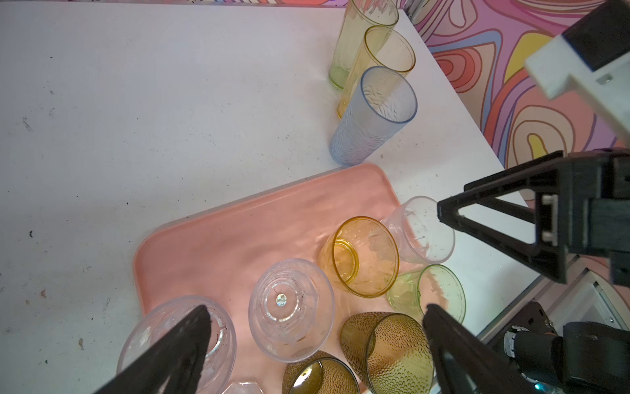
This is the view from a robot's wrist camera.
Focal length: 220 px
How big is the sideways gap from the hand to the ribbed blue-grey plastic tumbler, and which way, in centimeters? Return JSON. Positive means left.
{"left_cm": -10}
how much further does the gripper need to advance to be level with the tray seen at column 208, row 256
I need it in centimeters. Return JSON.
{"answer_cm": 15}
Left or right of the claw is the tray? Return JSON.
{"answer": "left"}
